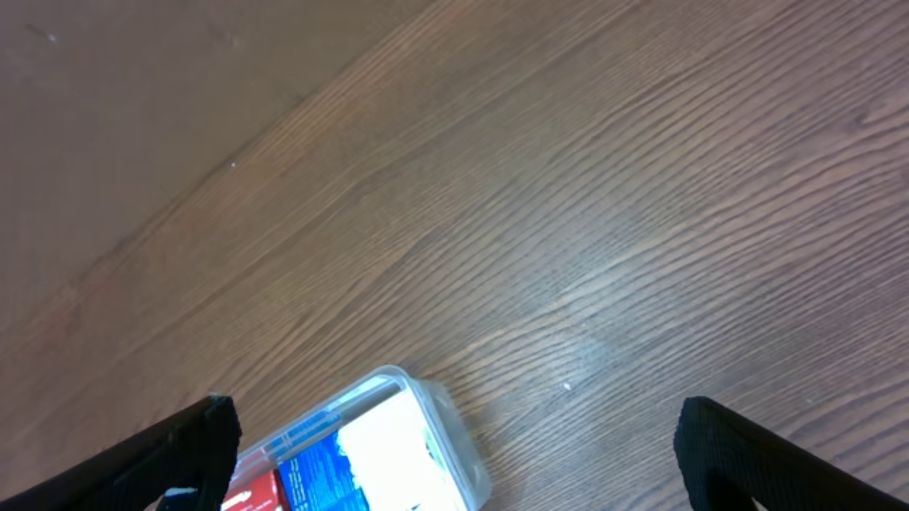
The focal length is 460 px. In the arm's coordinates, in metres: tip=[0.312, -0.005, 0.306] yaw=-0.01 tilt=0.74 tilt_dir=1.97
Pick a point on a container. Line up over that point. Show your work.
Container: at (387, 382)
Spot straight below the gripper: (581, 380)
Offset right in the picture ≈ -0.151 m
Offset up in the picture ≈ -0.004 m
Picture right, in the arm's axes = (cos(yaw), sin(yaw)) = (cos(-0.01), sin(-0.01)) = (1.000, -0.010)
Picture up, in the arm's axes = (-sin(yaw), cos(yaw)) = (0.010, 1.000)
Move = offset right × picture right + offset up × picture up = -0.151 × (1.000, -0.010) + (-0.004) × (0.010, 1.000) = (-0.151, -0.002) m
New position = tip + move = (0.312, -0.005) + (-0.151, -0.002) = (0.161, -0.007) m
Length of the move = √((-0.151)² + (-0.002)²) = 0.151 m
Already lined up (within 0.02 m)? 0.151 ≥ 0.02, so no
